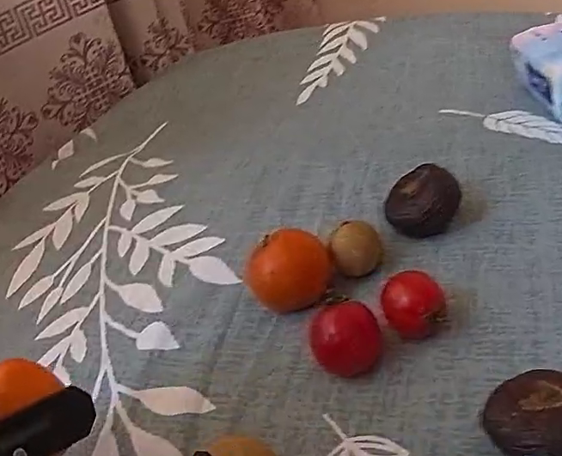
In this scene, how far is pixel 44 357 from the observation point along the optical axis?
0.880 ft

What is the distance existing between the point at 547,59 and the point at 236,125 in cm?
25.1

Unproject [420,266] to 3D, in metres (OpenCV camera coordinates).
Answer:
(0.066, 0.018, 0.245)

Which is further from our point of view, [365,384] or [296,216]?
[296,216]

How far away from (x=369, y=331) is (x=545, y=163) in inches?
6.54

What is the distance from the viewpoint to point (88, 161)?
47.0 cm

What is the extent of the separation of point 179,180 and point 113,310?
12.8 cm

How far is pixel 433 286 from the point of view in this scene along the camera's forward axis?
202mm

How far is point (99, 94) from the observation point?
2.082 ft

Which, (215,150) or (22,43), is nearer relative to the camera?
(215,150)

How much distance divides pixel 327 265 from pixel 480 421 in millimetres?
98

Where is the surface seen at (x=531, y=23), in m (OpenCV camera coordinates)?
(0.231, -0.211, 0.449)

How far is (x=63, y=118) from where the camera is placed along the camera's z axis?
625 mm

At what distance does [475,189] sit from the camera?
280mm

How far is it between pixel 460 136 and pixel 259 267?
176 millimetres

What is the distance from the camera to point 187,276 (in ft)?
0.945

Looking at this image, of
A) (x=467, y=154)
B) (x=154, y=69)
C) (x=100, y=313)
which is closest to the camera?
(x=100, y=313)

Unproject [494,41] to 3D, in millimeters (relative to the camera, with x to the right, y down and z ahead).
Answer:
(188, -181, 443)

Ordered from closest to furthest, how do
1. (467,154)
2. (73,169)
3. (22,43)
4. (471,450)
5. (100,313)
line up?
(471,450) → (100,313) → (467,154) → (73,169) → (22,43)

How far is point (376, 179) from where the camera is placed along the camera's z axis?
311 mm

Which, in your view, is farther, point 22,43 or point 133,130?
point 22,43

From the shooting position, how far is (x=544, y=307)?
200 millimetres

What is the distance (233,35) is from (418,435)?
793 mm
